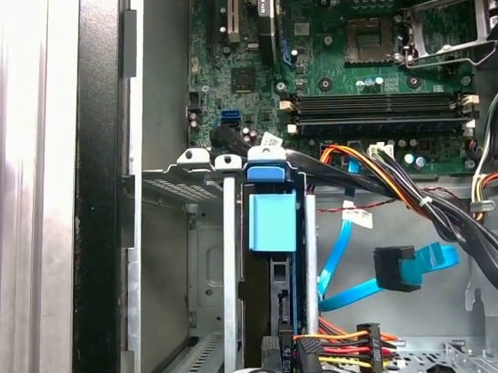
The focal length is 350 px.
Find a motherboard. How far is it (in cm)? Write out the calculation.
Pixel: (315, 73)
Edge pixels: (188, 84), (473, 88)
Span in the image = sqrt((473 - 188)^2 + (88 - 84)^2) = 285 px
Actual span: about 24.4 cm
Depth = focal length * actual span / span in the image = 350 * 24.4 / 285 = 30.0 cm
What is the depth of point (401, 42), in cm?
30.0
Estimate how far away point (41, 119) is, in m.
0.340
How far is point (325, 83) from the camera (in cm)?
30.4
